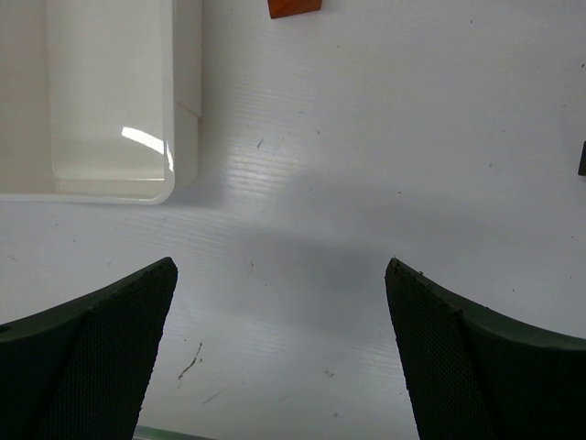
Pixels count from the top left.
What's the depth to the spot at (50,378) (centimetres)? No need to be exact. Write numbers in words.

Eight centimetres.

I want to know how far the spot at (532,104) is from the camera. In centimetres, please. No need to be exact. Write numbers in words.

Thirty centimetres.

How far into the scene is the spot at (550,85), counting from the camera (centimetres)? No need to be exact. Write numbers in words.

Thirty centimetres.

Depth check: which is nearer the camera, the spot at (158,266) or the spot at (381,353)?

The spot at (158,266).

quick q: the spot at (482,172) farther from cam than the spot at (522,368)?

Yes.

How far is the spot at (550,85) from the spot at (158,266) (centimetres)? No need to be exact. Write numbers in words.

Thirty-four centimetres.

